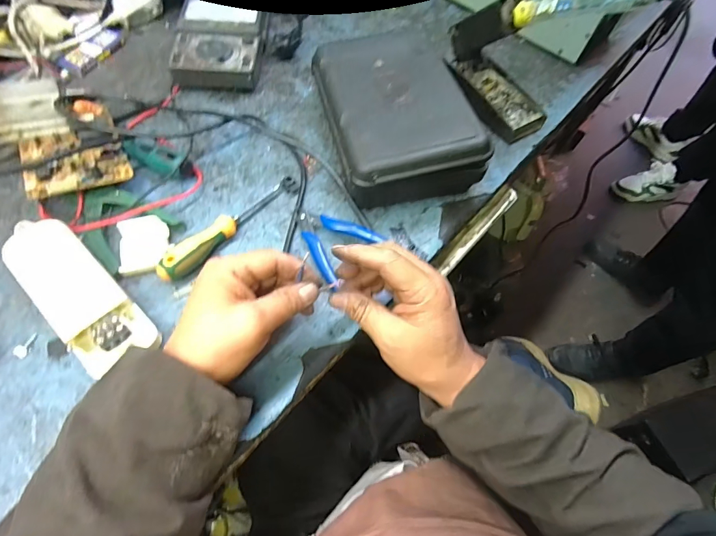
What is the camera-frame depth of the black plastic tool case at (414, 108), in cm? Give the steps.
Edge pixels: (378, 34), (426, 198)
Actual size parallel to the image plane: about 21.1 cm
Size in the image = sqrt((426 - 378)^2 + (198 - 34)^2) = 171 px
Focal length: about 380 px
Distance from the camera = focal length * actual size / size in the image = 380 * 21.1 / 171 = 46.9 cm
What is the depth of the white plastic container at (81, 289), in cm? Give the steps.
Edge pixels: (17, 222), (124, 353)
Actual size parallel to the image plane: about 16.0 cm
Size in the image = sqrt((124 - 17)^2 + (353 - 222)^2) = 169 px
Distance from the camera = focal length * actual size / size in the image = 380 * 16.0 / 169 = 36.0 cm
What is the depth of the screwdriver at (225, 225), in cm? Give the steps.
Edge pixels: (156, 273), (296, 188)
Actual size parallel to the image plane: about 17.6 cm
Size in the image = sqrt((296 - 156)^2 + (273 - 188)^2) = 164 px
Distance from the camera = focal length * actual size / size in the image = 380 * 17.6 / 164 = 40.8 cm
